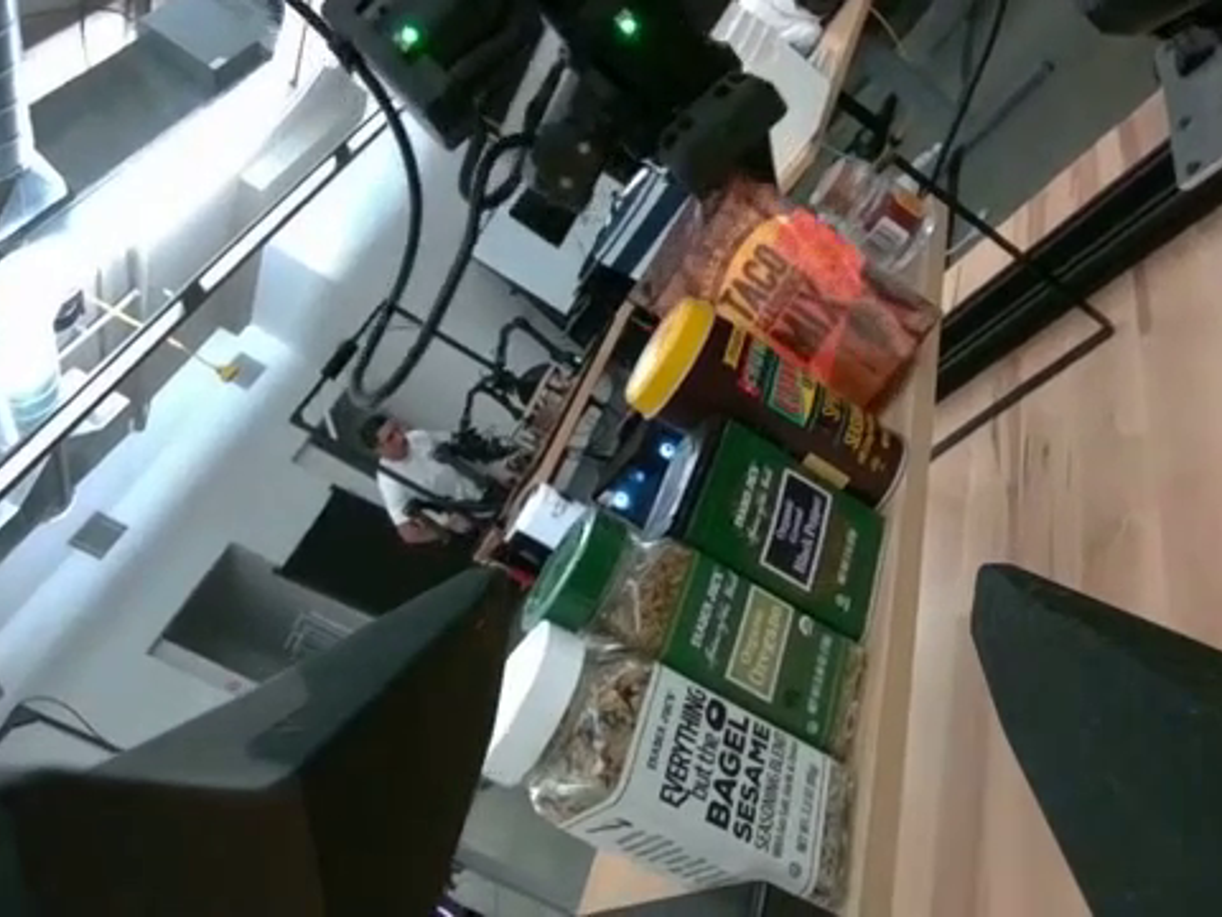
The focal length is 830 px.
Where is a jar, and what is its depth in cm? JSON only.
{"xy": [653, 767], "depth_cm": 21.5}
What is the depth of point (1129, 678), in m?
0.076
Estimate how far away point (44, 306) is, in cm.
302.3
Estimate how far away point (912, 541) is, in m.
0.305
